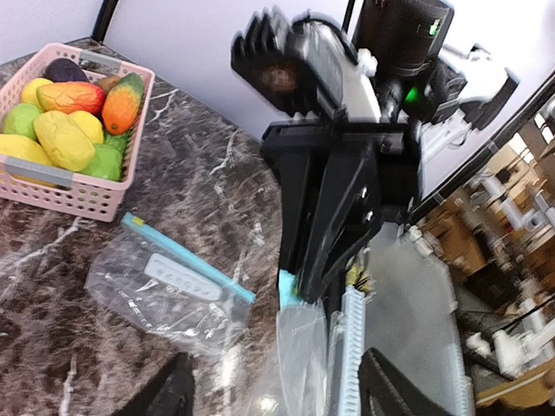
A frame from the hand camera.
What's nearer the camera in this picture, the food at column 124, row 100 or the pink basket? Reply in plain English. That's the pink basket.
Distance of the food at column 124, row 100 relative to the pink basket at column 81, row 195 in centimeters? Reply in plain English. Best guess: 14.7 cm.
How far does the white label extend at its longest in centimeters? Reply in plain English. I'd put the white label at 9.0 cm.
